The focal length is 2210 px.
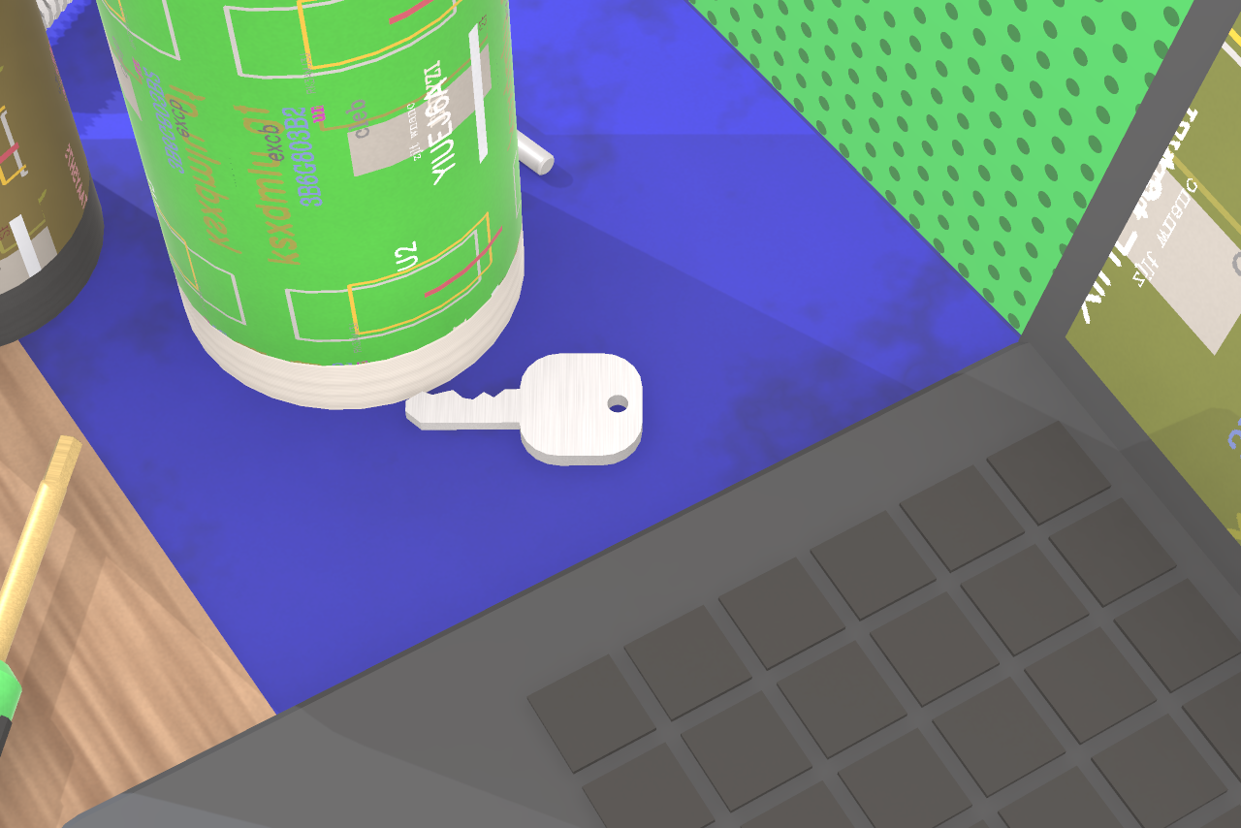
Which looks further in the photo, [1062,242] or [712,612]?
[1062,242]

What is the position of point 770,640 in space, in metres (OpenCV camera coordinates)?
(0.026, 0.039, 0.380)

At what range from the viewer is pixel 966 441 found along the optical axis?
15.89 inches

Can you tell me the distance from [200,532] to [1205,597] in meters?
0.181

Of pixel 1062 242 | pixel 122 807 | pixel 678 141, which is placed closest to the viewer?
pixel 122 807

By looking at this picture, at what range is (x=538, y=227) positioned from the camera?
17.60 inches

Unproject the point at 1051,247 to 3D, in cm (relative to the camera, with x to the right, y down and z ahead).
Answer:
(16.6, -6.4, 85.2)

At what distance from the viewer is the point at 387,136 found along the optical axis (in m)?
0.361

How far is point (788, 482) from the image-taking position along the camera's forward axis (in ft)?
1.309

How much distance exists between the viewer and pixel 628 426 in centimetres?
41.7

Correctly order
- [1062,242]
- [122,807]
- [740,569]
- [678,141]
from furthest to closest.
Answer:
[1062,242] → [678,141] → [740,569] → [122,807]

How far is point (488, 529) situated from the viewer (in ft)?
1.340

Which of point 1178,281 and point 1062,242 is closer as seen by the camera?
point 1178,281

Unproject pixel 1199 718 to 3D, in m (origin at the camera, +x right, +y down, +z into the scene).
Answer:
(0.097, 0.051, 0.372)

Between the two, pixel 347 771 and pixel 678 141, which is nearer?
pixel 347 771

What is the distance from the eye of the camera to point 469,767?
14.52 inches

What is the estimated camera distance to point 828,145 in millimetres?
459

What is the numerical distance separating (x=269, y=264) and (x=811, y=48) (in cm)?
58.1

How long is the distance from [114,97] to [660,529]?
0.161 metres

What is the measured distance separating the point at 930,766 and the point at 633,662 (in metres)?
0.053

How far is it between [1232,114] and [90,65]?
24.2cm

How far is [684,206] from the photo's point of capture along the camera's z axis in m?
0.450

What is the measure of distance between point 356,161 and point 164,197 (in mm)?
45
